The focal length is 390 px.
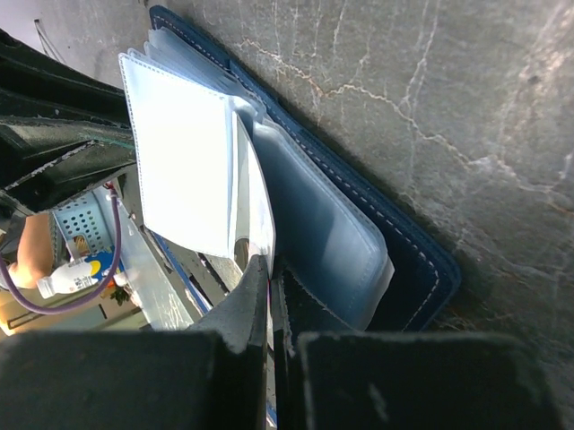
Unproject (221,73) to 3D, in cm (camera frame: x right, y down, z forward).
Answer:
(-2.4, -5.1, 13.9)

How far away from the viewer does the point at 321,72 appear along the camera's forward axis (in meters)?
0.101

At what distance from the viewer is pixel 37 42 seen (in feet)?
2.016

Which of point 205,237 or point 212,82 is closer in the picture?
point 212,82

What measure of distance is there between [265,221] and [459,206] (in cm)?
6.7

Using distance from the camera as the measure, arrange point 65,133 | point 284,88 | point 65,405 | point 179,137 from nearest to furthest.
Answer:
point 65,405, point 284,88, point 179,137, point 65,133

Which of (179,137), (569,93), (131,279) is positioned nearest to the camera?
(569,93)

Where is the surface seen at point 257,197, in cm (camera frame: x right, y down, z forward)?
(-1.0, -0.6, 13.5)

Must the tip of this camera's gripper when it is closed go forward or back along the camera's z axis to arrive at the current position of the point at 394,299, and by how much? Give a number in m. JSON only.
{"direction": "back", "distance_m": 0.042}

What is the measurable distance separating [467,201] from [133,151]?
16.4 cm

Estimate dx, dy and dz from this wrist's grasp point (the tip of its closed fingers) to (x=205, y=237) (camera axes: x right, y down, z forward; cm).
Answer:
(-3.0, -0.7, 2.4)

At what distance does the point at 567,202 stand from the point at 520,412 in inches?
1.83

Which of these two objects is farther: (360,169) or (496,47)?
(360,169)

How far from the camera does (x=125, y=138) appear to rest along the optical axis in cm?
18.1

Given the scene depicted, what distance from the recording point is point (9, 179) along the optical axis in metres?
0.180

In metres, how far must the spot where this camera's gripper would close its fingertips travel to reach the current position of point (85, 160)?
0.114

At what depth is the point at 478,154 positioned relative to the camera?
0.074 metres

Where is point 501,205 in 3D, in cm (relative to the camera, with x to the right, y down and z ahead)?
(4.0, -0.2, 7.4)

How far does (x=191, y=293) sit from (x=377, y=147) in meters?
0.263

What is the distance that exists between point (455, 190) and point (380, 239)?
0.025 meters

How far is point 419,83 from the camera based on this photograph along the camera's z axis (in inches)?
3.10

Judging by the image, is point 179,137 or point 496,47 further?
point 179,137

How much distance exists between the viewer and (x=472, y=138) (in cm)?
7.4

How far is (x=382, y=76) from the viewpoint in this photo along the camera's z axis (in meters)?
0.086

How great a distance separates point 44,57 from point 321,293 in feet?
0.550

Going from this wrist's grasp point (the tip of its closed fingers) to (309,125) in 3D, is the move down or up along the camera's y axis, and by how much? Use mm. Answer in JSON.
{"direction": "up", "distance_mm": 43}

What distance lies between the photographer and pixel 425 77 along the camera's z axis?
7.7cm
